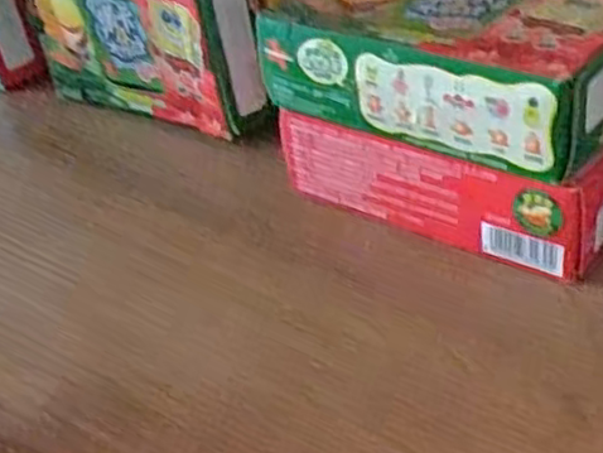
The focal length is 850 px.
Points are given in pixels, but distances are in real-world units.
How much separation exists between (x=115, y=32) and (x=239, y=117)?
0.08m

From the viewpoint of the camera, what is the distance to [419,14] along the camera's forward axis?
325mm

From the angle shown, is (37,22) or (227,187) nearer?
(227,187)

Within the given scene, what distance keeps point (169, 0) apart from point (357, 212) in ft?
0.43

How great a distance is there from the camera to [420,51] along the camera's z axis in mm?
299

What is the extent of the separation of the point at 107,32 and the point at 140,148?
6.4 centimetres

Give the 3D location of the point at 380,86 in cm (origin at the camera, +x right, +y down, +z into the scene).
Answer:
(2.9, -5.1, 31.4)

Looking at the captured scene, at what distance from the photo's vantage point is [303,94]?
345 mm

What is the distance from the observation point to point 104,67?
1.519ft

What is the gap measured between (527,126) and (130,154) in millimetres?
214

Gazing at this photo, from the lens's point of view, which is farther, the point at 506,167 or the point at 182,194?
the point at 182,194

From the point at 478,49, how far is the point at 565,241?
0.07 meters

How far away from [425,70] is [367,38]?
27 millimetres

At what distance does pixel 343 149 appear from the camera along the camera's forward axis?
0.35 metres

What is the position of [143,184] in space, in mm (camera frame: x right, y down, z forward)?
(-70, -18, 387)

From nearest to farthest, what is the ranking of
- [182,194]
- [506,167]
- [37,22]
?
[506,167] < [182,194] < [37,22]

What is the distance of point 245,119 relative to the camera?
1.362 feet

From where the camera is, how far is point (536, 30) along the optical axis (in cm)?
29.4

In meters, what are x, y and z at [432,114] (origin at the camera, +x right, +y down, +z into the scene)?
(0.047, -0.040, 0.303)

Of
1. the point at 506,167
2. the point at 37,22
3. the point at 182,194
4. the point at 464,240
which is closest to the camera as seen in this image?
the point at 506,167

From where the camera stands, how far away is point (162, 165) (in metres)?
0.41

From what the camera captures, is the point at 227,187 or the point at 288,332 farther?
the point at 227,187

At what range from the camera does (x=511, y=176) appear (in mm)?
297
